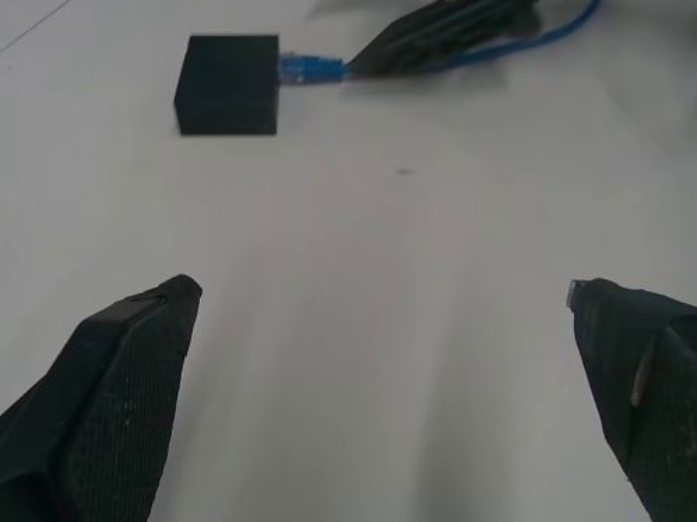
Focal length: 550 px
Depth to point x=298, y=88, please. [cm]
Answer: 27.4
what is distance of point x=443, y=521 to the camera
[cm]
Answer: 16.0
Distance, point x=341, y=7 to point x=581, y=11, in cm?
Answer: 14.1
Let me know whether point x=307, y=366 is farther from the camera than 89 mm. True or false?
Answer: True
